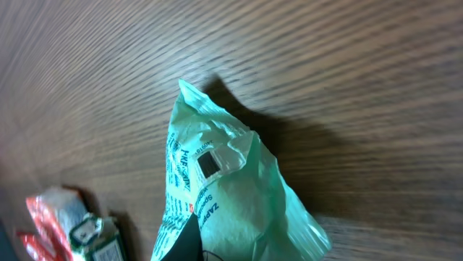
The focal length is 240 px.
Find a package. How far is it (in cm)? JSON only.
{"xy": [95, 240], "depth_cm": 16.3}
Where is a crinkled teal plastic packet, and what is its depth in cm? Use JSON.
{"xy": [226, 184], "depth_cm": 6.8}
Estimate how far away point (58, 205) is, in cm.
18.5
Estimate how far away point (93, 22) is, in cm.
14.0
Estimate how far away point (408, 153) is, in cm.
7.2
